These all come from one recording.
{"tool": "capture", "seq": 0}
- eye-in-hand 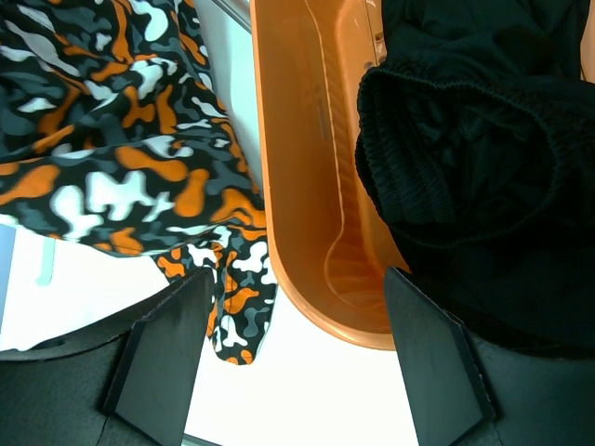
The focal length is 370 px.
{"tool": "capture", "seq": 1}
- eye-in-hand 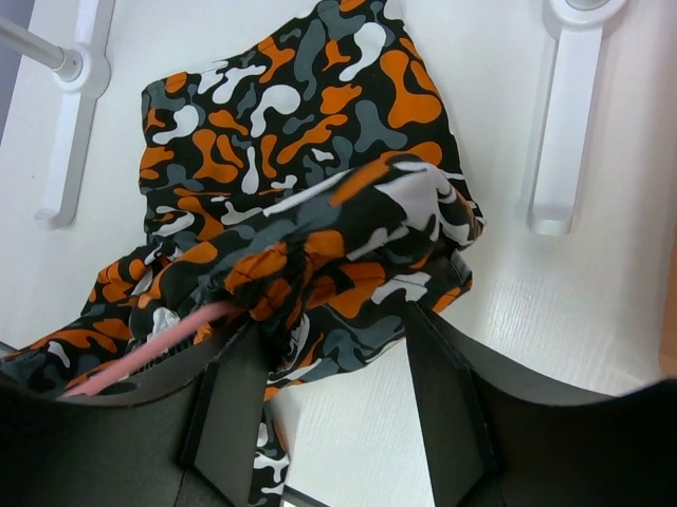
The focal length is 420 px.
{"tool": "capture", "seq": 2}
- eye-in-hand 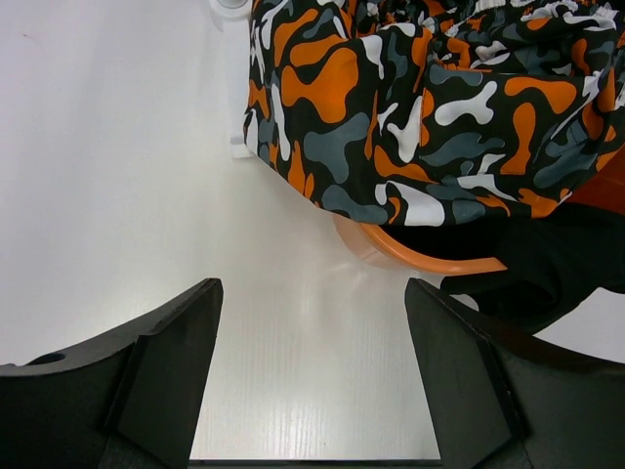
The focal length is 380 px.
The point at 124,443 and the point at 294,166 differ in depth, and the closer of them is the point at 124,443.
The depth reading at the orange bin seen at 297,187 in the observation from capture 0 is 0.262 m.
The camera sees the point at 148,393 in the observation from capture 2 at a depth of 0.088 m.
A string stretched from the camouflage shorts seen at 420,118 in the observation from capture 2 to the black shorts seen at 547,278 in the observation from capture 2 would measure 0.130 m.
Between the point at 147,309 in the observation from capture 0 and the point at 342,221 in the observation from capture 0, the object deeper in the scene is the point at 342,221 in the observation from capture 0.
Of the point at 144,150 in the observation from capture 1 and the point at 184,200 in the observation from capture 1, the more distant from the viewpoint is the point at 144,150 in the observation from capture 1.
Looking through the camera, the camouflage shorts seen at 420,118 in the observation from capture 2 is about 0.259 m away.
